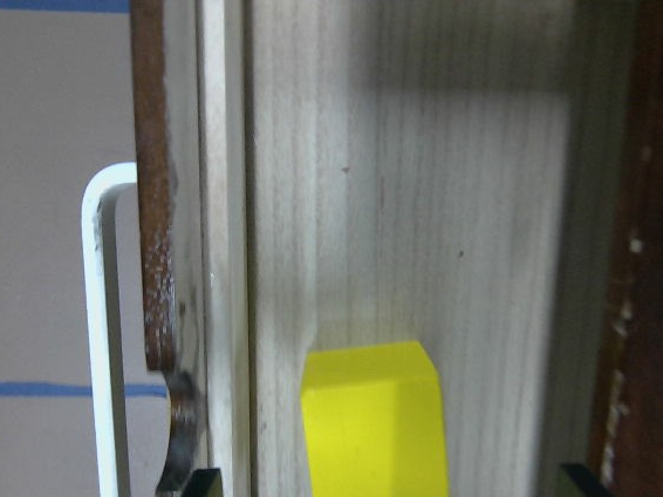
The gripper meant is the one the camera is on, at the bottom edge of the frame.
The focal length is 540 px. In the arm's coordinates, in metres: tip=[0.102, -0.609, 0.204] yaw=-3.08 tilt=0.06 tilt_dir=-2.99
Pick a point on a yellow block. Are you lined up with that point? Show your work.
Yellow block: pixel (369, 399)
Going straight down, the gripper lands at: (373, 438)
Gap right in the picture ≈ -0.001 m
Gap up in the picture ≈ 0.014 m
Picture right, in the arm's axes = (cos(yaw), sin(yaw)) = (cos(-3.08), sin(-3.08)) = (-0.998, -0.062)
Picture up, in the arm's axes = (-sin(yaw), cos(yaw)) = (0.062, -0.998)
Move = gap right × picture right + gap up × picture up = -0.001 × (-0.998, -0.062) + 0.014 × (0.062, -0.998) = (0.002, -0.014) m
Target = tip + move = (0.102, -0.609) + (0.002, -0.014) = (0.104, -0.623) m
Distance to move = √(0.002² + (-0.014)²) = 0.014 m
Lined up (within 0.02 m)? 0.014 < 0.02, so yes
